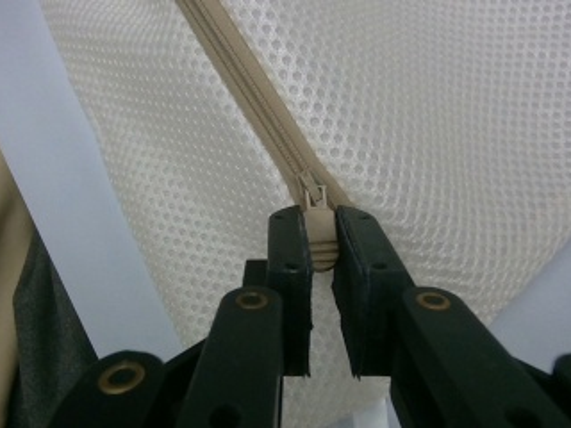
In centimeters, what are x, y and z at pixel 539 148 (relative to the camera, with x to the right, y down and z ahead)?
(8.3, -2.1, 12.6)

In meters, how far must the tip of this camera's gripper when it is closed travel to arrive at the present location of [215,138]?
0.04

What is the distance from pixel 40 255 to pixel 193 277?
0.13m

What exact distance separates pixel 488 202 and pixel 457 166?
14 mm

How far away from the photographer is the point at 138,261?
6.30 inches

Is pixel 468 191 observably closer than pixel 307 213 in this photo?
No

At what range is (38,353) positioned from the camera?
7.59 inches

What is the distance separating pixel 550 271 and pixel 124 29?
0.17 meters

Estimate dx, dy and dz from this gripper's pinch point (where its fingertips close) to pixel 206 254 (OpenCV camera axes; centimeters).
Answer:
(-3.3, 0.6, 0.6)

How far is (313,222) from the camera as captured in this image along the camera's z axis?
0.10 m

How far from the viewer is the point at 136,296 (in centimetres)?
15.6

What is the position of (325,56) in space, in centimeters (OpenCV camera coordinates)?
(1.1, -4.4, 10.9)

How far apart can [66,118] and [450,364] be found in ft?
0.63

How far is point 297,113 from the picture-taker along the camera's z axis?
101 millimetres

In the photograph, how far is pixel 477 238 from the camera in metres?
0.11

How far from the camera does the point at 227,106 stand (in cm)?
10.8

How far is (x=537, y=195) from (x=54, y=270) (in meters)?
0.21

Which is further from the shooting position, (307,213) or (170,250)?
(170,250)

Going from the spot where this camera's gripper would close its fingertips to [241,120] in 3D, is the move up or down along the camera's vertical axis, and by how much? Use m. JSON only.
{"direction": "up", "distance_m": 0.032}

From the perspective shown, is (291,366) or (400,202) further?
(400,202)

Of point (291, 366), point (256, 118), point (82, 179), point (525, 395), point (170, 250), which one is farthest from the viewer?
point (82, 179)

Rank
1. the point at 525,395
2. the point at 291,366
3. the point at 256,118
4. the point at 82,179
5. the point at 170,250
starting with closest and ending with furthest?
1. the point at 525,395
2. the point at 291,366
3. the point at 256,118
4. the point at 170,250
5. the point at 82,179

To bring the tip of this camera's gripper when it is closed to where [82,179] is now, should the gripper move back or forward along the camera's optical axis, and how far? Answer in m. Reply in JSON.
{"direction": "forward", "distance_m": 0.060}

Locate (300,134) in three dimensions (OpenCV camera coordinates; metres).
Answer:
(0.004, -0.021, 0.100)

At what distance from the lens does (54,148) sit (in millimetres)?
178

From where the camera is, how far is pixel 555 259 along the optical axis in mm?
134

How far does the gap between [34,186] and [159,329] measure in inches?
3.48
